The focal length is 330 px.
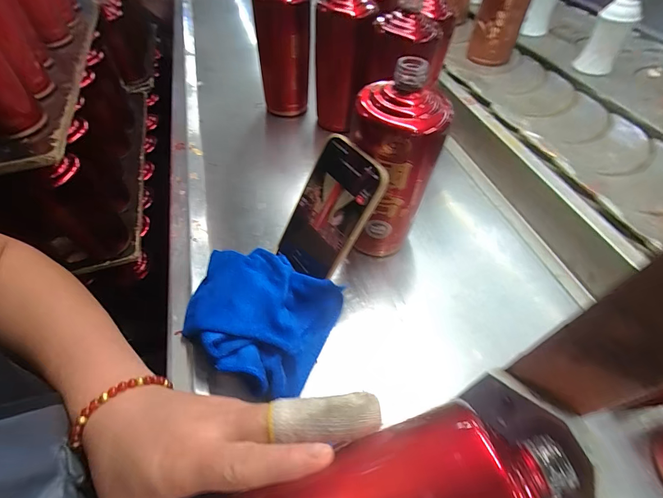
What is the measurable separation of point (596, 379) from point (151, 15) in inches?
54.49

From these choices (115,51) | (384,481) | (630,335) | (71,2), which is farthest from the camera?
(115,51)

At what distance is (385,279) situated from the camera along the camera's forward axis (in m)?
0.374

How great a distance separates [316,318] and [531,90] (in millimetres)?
529

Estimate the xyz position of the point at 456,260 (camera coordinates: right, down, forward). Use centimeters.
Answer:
(14.6, 1.4, 38.9)

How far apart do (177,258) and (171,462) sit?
0.240 meters

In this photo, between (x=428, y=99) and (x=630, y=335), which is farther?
(x=428, y=99)

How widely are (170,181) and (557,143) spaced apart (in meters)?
0.536

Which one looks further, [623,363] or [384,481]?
[384,481]

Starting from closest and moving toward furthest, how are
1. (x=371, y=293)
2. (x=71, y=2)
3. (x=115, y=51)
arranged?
(x=371, y=293)
(x=71, y=2)
(x=115, y=51)

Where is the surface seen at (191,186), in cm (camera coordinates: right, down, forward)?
(-18.6, -8.3, 44.1)

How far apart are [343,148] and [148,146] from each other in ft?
2.318

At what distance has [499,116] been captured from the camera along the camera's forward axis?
1.660 ft

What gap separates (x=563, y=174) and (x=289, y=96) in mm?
437

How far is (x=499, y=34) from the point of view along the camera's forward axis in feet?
1.849

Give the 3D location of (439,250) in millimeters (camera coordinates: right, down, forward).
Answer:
(129, 2, 395)

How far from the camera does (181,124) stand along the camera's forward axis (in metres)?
0.553

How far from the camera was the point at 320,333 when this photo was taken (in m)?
0.324

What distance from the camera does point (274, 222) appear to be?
1.358 feet

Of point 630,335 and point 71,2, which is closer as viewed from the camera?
point 630,335

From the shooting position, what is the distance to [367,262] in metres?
0.390

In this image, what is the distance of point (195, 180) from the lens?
451 millimetres

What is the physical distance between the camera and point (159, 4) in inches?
39.90
